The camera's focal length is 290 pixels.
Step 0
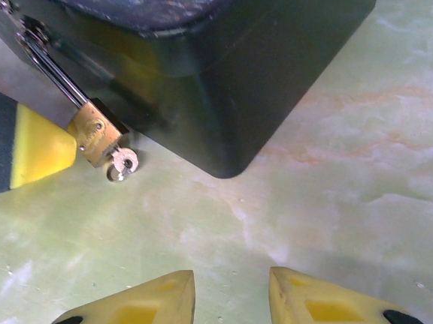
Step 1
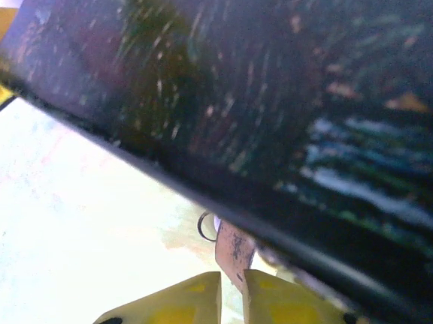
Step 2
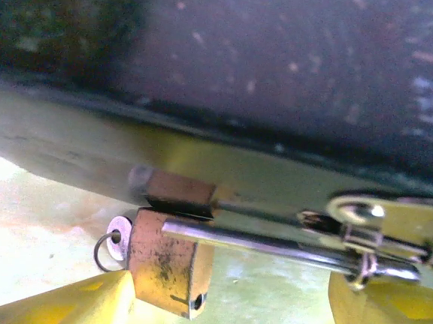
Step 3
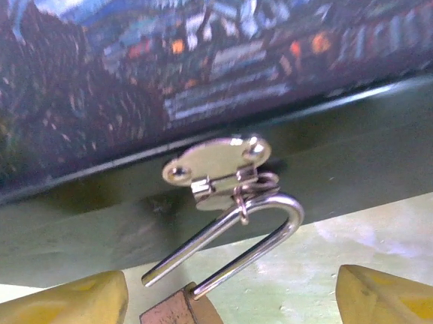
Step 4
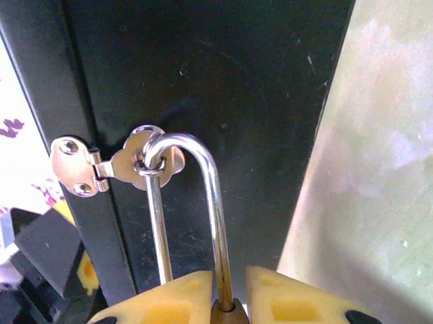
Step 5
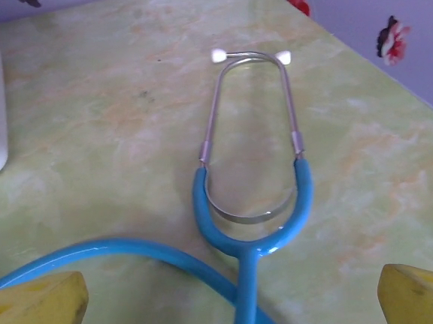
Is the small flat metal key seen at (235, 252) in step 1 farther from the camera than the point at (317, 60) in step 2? yes
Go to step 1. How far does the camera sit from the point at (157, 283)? 13.9 cm
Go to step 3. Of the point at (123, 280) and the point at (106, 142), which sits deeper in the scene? the point at (123, 280)
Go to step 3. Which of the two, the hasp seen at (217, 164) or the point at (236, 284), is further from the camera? the point at (236, 284)
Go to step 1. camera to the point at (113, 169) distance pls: 18.8 cm
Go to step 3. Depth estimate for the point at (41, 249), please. 9.9 cm
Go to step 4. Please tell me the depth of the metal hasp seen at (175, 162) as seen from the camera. 9.6 cm
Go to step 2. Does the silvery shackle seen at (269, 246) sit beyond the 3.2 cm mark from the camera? yes
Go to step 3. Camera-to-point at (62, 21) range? 8.7 cm
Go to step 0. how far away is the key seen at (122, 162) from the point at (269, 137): 8.1 cm
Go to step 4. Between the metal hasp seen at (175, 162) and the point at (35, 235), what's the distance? 14.1 cm
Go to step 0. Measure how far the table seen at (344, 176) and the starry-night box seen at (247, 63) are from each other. 7.1 cm
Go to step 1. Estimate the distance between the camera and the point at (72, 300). 17.4 cm
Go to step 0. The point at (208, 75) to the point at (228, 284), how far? 8.5 cm
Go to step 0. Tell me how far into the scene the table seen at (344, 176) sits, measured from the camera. 13.7 cm
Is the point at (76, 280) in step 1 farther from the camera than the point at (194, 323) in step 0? yes
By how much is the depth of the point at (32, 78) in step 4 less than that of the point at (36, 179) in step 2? 4.5 cm
